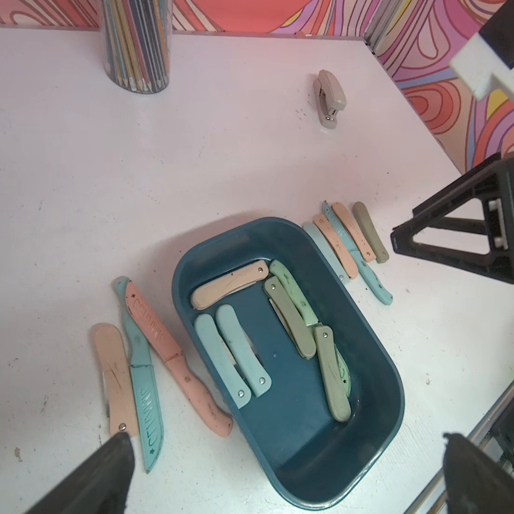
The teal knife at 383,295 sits 35.9 centimetres from the gripper's fingertips.
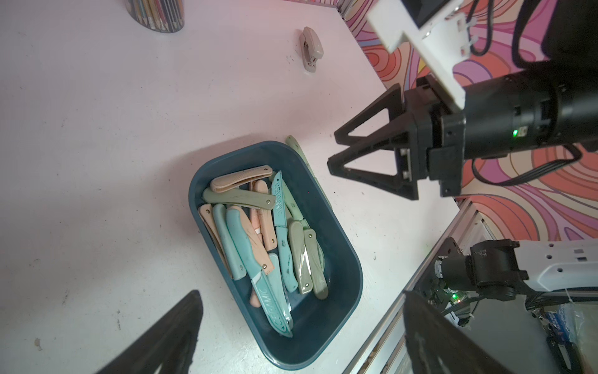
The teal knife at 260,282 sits 19.0 centimetres from the gripper's fingertips.
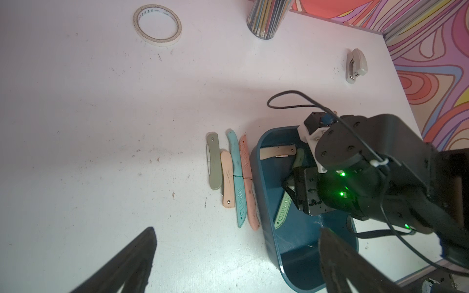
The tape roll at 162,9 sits 43.7 centimetres from the gripper's fingertips.
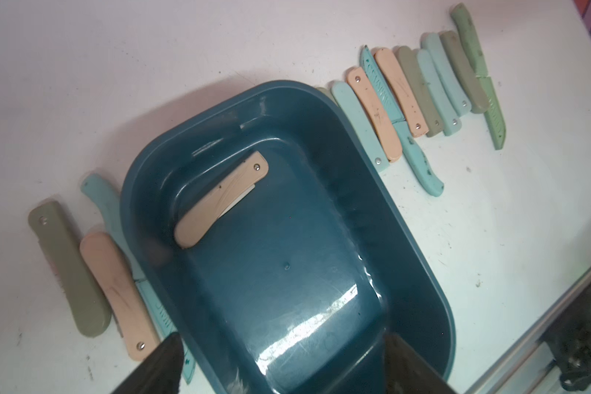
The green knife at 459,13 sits 40.0 centimetres from the gripper's fingertips.
